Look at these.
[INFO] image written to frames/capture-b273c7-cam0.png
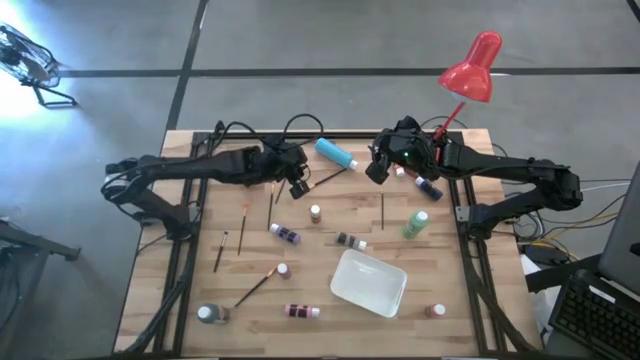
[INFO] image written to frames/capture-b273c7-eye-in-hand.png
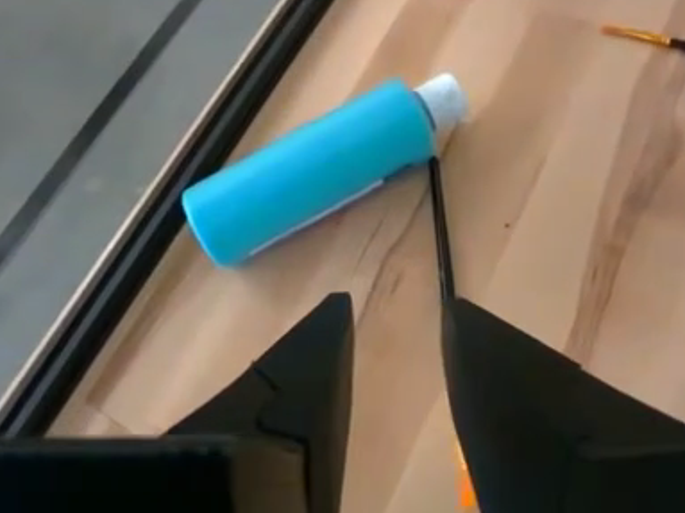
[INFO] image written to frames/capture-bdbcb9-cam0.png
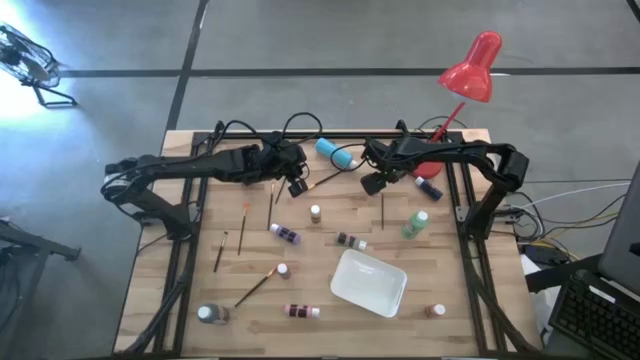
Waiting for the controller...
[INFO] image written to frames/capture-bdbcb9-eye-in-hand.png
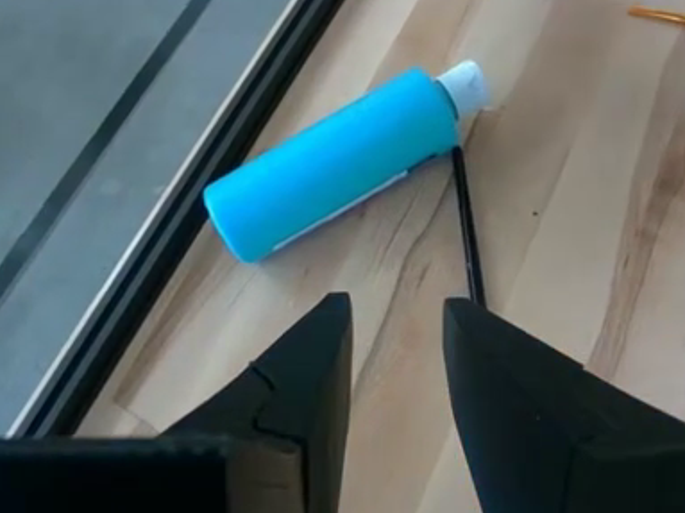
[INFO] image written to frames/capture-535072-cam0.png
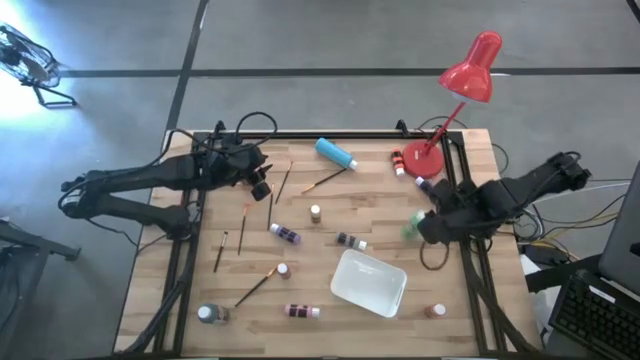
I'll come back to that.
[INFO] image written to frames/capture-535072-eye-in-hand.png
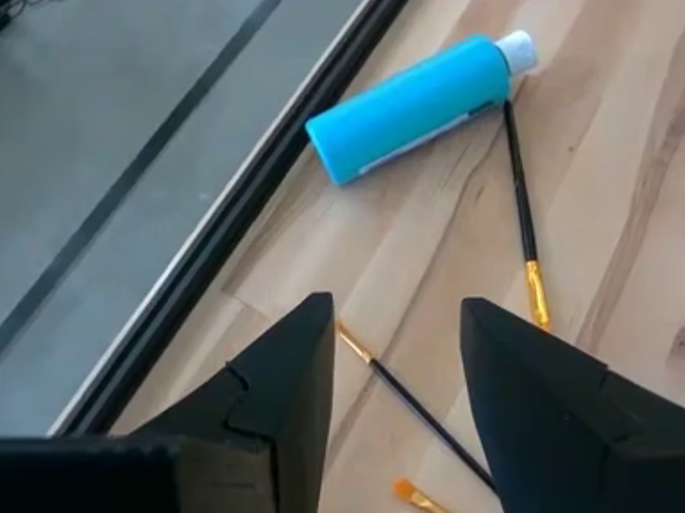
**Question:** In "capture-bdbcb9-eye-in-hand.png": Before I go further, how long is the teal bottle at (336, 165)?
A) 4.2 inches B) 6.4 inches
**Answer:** B

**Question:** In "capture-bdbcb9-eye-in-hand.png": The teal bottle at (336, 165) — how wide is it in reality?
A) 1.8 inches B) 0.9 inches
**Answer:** A

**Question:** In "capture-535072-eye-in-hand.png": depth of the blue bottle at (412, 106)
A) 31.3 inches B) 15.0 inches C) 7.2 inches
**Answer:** B

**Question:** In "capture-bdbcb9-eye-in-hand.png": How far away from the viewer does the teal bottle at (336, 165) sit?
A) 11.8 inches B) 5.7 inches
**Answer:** A

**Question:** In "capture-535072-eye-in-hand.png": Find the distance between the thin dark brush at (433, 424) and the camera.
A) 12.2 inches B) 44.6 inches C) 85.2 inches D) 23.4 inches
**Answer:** A

